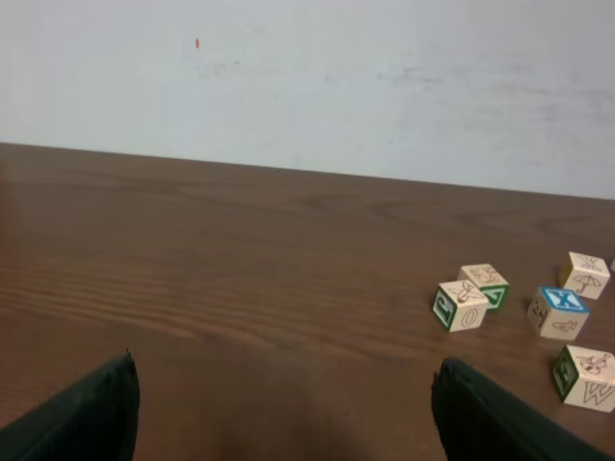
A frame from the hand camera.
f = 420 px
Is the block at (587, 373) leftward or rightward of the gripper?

Right.

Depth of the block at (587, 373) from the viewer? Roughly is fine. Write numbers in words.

Twenty-seven centimetres.

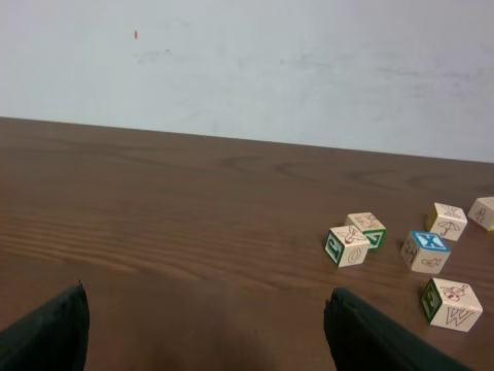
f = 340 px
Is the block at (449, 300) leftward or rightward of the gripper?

Right.

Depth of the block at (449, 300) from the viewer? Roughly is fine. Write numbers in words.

Twenty-seven centimetres.

